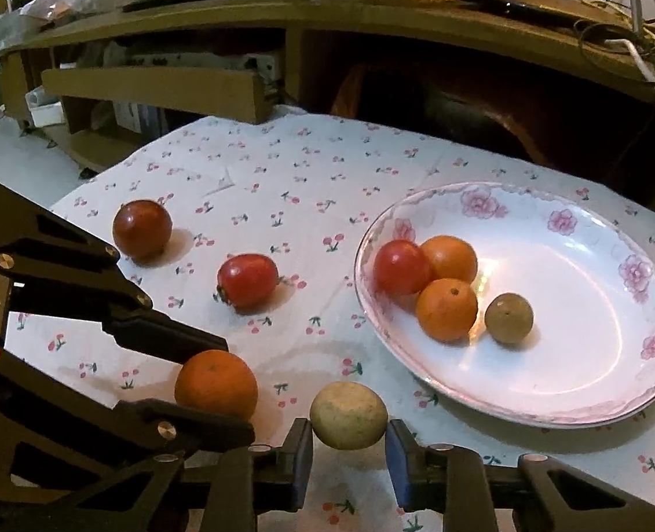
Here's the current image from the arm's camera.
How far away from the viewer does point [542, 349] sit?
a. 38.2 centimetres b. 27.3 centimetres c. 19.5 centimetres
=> c.
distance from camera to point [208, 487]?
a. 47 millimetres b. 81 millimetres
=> b.
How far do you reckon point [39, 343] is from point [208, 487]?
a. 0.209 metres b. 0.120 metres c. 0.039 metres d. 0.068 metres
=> a.
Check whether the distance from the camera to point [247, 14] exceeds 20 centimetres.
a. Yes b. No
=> a.
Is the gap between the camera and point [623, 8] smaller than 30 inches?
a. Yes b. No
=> a.
